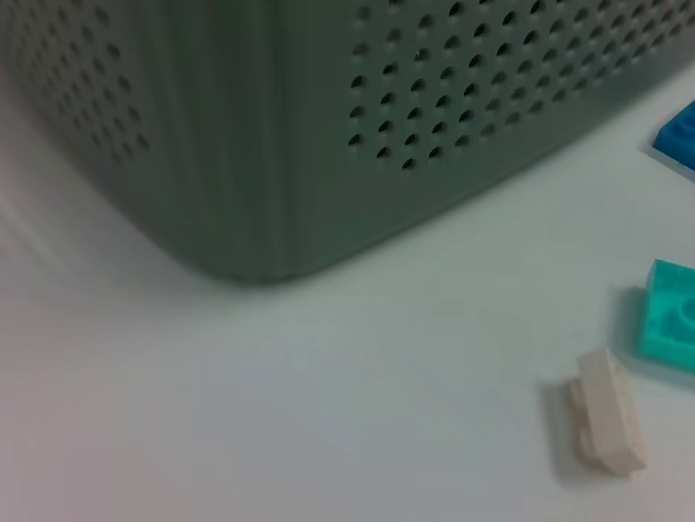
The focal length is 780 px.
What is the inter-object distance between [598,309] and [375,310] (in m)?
0.074

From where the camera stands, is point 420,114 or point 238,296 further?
point 238,296

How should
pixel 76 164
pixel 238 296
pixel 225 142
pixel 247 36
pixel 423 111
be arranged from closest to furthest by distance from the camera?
1. pixel 247 36
2. pixel 225 142
3. pixel 423 111
4. pixel 238 296
5. pixel 76 164

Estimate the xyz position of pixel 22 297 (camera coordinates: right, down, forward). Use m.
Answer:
(-0.107, 0.012, 0.261)

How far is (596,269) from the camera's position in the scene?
272mm

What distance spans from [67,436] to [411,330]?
0.356 ft

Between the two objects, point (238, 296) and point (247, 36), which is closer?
point (247, 36)

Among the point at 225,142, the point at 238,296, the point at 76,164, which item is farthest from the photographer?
the point at 76,164

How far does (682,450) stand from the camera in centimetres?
23.0

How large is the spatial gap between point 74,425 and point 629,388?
16.7 cm

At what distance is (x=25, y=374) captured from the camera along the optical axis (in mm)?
243

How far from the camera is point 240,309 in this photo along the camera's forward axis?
0.851 feet

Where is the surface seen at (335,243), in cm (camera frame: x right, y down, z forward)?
(-0.4, -0.6, 25.1)

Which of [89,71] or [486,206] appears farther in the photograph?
[486,206]

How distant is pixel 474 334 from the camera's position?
0.834 feet

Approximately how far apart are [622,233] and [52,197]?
0.679ft

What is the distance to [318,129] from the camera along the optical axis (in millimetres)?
207

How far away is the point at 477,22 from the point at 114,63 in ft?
0.317

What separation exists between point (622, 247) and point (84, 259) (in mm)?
187

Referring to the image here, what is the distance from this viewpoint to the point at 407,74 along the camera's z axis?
0.213 metres

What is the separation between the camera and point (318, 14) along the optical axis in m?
0.179

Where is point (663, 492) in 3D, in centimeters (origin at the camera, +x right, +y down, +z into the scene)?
(8.8, 6.5, 22.1)

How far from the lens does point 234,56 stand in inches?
7.03
